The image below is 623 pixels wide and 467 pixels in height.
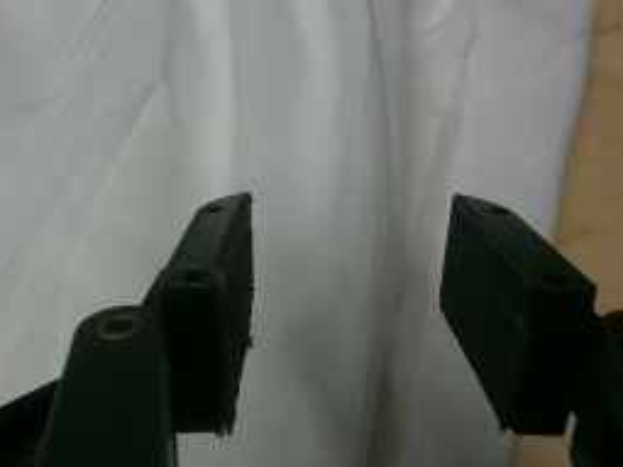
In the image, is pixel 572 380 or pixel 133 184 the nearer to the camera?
pixel 572 380

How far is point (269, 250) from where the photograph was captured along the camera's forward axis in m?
0.163

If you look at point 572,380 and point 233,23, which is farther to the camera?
point 233,23

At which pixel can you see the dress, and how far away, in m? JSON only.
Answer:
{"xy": [563, 106], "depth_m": 0.183}

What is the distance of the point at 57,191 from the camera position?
181 mm

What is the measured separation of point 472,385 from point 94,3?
228mm

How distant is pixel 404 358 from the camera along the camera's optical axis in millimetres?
141

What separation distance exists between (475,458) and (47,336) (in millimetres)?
121

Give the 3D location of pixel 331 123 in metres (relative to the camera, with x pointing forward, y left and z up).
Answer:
(0.185, -0.007, 0.039)

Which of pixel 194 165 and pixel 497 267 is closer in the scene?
pixel 497 267

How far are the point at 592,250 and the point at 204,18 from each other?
176 millimetres

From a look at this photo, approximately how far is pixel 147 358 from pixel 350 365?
84 millimetres

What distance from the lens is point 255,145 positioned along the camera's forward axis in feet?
0.605

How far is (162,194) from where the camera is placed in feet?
0.583

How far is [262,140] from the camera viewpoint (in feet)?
0.607

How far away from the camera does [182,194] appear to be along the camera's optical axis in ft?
0.582

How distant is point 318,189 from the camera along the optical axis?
0.171 metres

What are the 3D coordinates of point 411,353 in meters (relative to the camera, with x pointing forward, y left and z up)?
(0.141, -0.026, -0.031)
